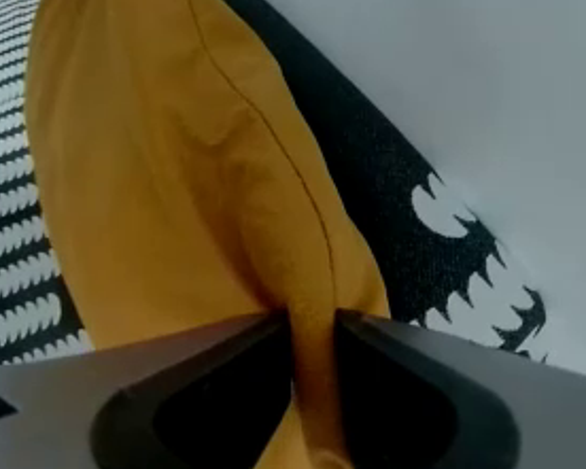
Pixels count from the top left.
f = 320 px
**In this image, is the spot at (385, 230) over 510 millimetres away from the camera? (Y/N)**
N.

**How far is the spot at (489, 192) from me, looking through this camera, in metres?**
0.21 metres.

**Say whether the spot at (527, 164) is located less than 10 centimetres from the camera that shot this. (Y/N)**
N.

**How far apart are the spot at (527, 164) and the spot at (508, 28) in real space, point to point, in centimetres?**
9 centimetres.

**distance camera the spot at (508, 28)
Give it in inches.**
5 inches.

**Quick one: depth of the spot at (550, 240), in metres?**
0.18 metres.

